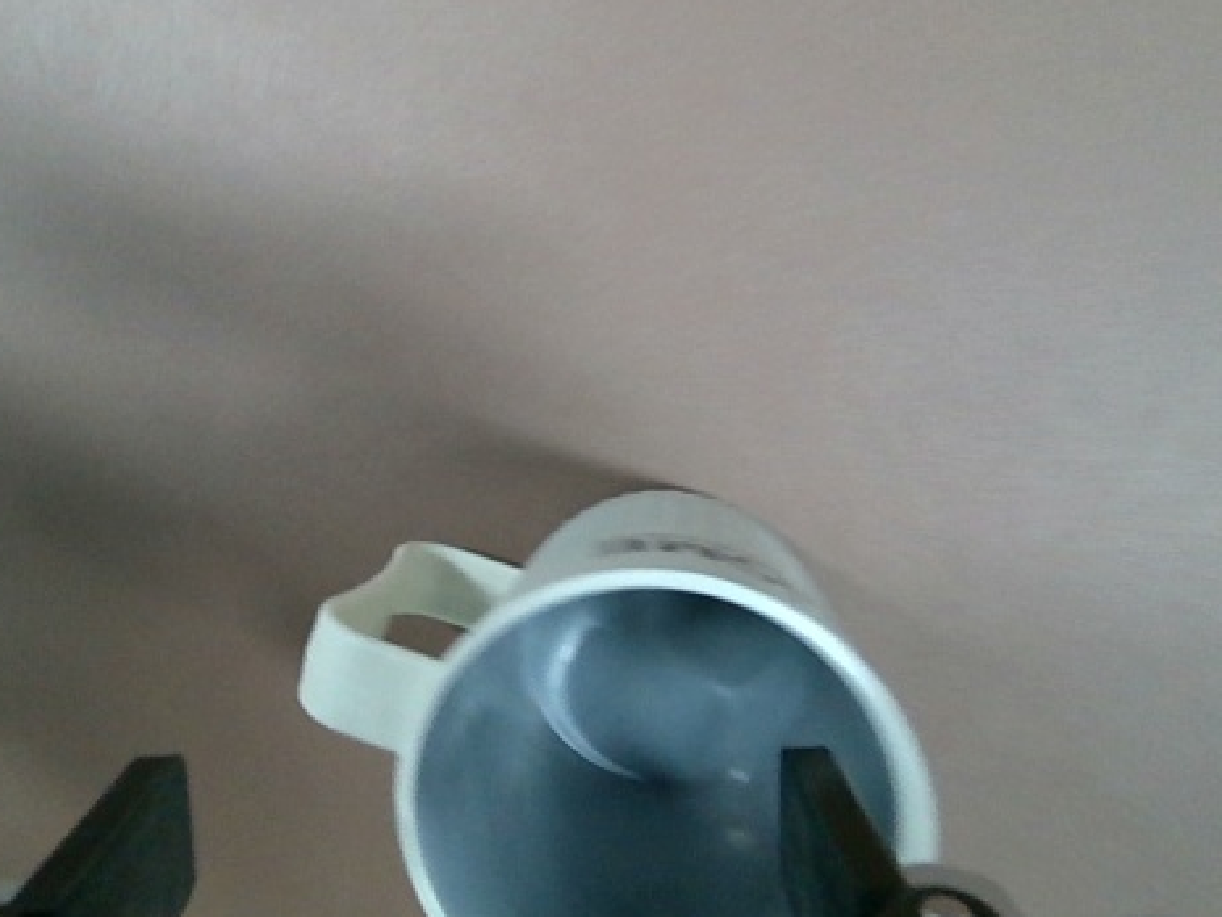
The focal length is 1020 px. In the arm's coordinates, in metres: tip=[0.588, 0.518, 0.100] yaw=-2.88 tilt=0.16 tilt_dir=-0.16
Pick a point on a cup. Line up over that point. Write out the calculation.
Cup: at (655, 776)
Where the gripper would land: (557, 631)
Gap right in the image ≈ 0.023 m
Gap up in the image ≈ -0.035 m
Image right, in the arm's axes = (cos(yaw), sin(yaw)) = (cos(-2.88), sin(-2.88)) = (-0.966, -0.259)
Image up, in the arm's axes = (-sin(yaw), cos(yaw)) = (0.259, -0.966)
Move = gap right * image right + gap up * image up = 0.023 * (-0.966, -0.259) + (-0.035) * (0.259, -0.966) = (-0.031, 0.028) m
Target = tip + move = (0.588, 0.518) + (-0.031, 0.028) = (0.557, 0.546) m
Length of the move = sqrt((-0.031)^2 + 0.028^2) = 0.042 m
Lined up to begin with (within 0.02 m)? 0.042 >= 0.02, so no
